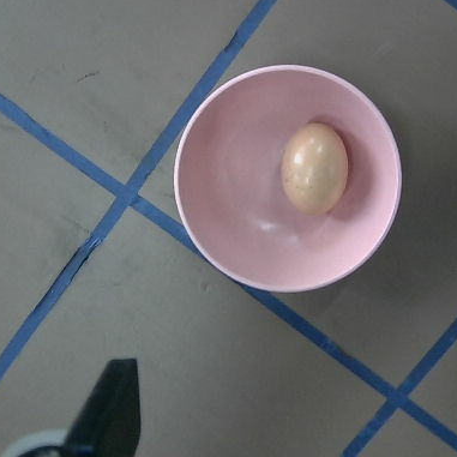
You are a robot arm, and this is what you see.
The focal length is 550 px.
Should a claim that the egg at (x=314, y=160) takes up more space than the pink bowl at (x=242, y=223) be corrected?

yes

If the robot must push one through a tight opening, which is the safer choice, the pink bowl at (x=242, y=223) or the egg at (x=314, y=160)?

the egg

